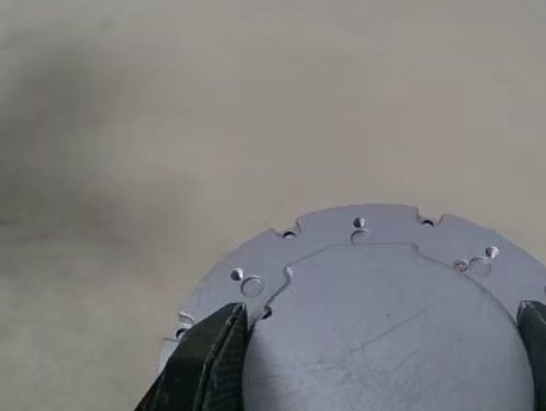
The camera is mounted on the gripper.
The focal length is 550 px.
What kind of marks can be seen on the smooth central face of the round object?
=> Thin scratches
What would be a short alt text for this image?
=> Grey disc between two dark gripper fingers
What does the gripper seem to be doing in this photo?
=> Holding a round metal part
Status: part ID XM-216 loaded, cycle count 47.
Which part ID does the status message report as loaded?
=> The loaded part ID is XM-216.
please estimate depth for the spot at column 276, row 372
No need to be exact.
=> approximately 10 cm
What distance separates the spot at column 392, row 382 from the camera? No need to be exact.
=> approximately 9 cm
